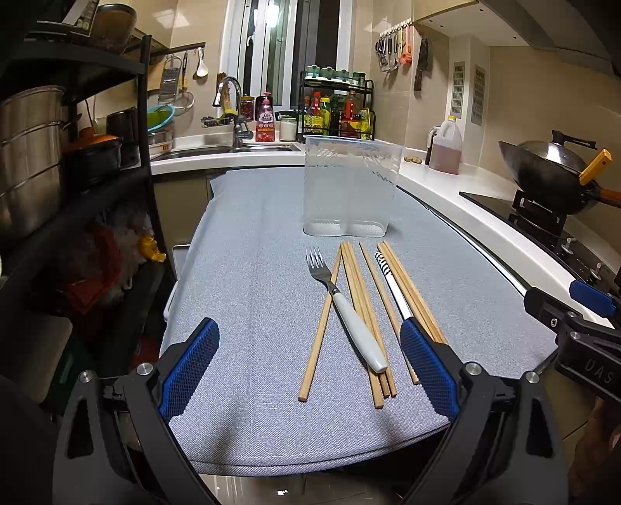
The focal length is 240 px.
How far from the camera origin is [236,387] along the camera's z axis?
15.8cm

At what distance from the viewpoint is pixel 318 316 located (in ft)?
0.77

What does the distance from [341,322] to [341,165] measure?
0.22 metres

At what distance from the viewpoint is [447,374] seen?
0.07 m

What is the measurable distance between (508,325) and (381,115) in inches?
47.07

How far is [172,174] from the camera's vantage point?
28.50 inches

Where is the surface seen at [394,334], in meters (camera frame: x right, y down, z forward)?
(0.083, 0.081, 0.215)

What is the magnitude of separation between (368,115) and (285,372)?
1.31m

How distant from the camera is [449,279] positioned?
29.7cm

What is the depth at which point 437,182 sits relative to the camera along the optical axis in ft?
1.99

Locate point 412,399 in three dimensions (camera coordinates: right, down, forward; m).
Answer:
(0.082, 0.118, 0.153)

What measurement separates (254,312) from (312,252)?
138mm

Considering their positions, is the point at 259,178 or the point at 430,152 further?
the point at 430,152

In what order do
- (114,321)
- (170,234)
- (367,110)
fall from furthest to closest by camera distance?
(367,110) > (170,234) > (114,321)

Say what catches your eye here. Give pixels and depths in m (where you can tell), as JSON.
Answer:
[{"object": "sink", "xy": [231, 150]}, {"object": "white-handled fork", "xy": [351, 318], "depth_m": 0.215}, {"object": "grey mat", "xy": [252, 272], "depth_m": 0.289}, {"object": "clear plastic two-compartment holder", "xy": [349, 190]}, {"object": "black-and-white striped handle", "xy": [390, 280], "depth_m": 0.286}]

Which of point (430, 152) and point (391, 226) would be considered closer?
point (391, 226)

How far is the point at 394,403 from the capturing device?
0.496 ft

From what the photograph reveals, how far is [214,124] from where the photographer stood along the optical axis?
1.01 metres
